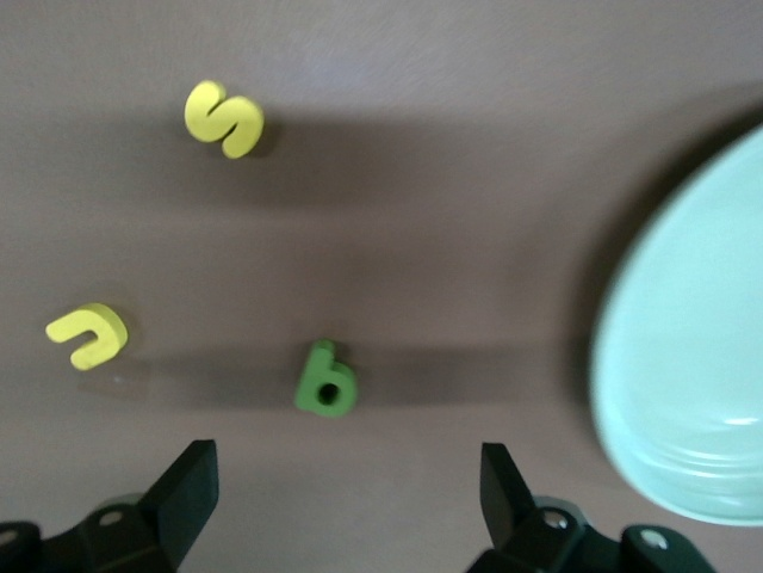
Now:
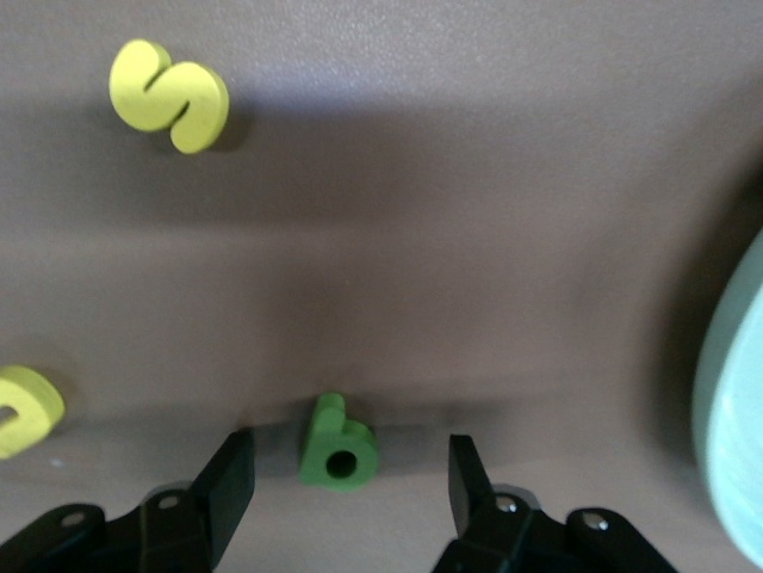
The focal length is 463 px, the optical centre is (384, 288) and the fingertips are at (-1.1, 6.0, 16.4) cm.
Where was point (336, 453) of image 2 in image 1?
[325, 385]
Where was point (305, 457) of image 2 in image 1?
[300, 387]
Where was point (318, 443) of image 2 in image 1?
[311, 376]
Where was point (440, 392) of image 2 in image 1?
[407, 346]
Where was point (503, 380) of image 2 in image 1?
[456, 340]
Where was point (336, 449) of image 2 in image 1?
[325, 382]
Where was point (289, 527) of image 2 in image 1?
[285, 443]
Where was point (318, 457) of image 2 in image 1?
[311, 388]
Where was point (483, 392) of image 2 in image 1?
[440, 348]
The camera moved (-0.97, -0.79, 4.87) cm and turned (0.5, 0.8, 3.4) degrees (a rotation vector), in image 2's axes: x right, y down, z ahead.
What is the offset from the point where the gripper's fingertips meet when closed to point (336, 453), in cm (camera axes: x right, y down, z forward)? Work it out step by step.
Same point in image 1: (325, 385)
Lens distortion: small
With the camera's turn undone = (325, 385) rotated by (-0.5, -0.8, -3.4) degrees = (324, 393)
Shift in y = 393 - 453 = -60 px
Pixels from centre = 393 - 288 = 105 px
Depth = (focal length · move down - pixels from centre · move ahead) / shift = (463 · (-0.79) - 105 · 4.87) / (-60) = (-365.77 - 511.35) / (-60) = -877.12 / (-60) = 14.6 cm
Right of the camera = (x - centre x) · depth / focal length = (336 - 384) · 14.6 / 463 = -1.5 cm
Down from the camera = (y - centre y) · depth / focal length = (453 - 288) · 14.6 / 463 = 5.2 cm
From the fingertips = (right, down, depth) - fingertips = (-1.5, 5.2, 14.6) - (-1.1, 6.0, 16.4) = (-0.4, -0.8, -1.8) cm
Between the fingers? yes
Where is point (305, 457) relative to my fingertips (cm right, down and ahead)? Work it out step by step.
Same point in image 1: (300, 387)
Lens distortion: small
With the camera's turn undone = (300, 387) rotated by (-0.5, -0.8, -3.4) degrees = (299, 397)
Shift in y = 397 - 457 = -60 px
Pixels from centre = 397 - 288 = 109 px
Depth = (focal length · move down - pixels from centre · move ahead) / shift = (463 · (-0.79) - 109 · 4.87) / (-60) = (-365.77 - 530.83) / (-60) = -896.6 / (-60) = 14.9 cm
Right of the camera = (x - centre x) · depth / focal length = (305 - 384) · 14.9 / 463 = -2.5 cm
Down from the camera = (y - centre y) · depth / focal length = (457 - 288) · 14.9 / 463 = 5.4 cm
From the fingertips = (right, down, depth) - fingertips = (-2.5, 5.4, 14.9) - (-1.1, 6.0, 16.4) = (-1.4, -0.6, -1.5) cm
Between the fingers? yes
